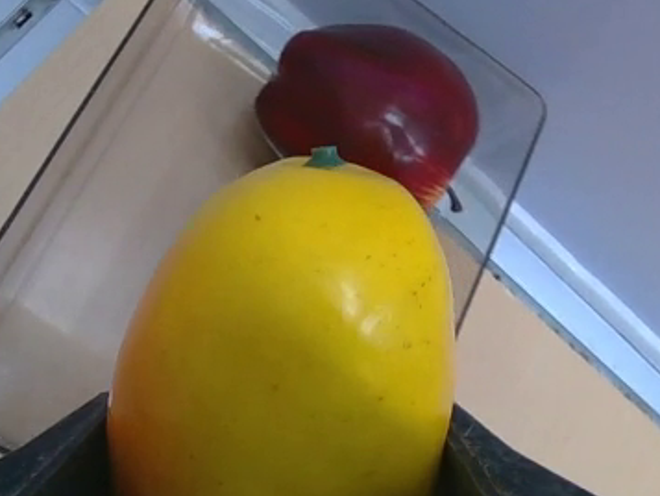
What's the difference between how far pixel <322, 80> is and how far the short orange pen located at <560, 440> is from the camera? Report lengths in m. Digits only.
Not in view.
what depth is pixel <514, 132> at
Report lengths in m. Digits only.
0.347
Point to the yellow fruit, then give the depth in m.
<280, 411>, 0.101 m
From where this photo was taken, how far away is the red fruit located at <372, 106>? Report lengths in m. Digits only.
0.285
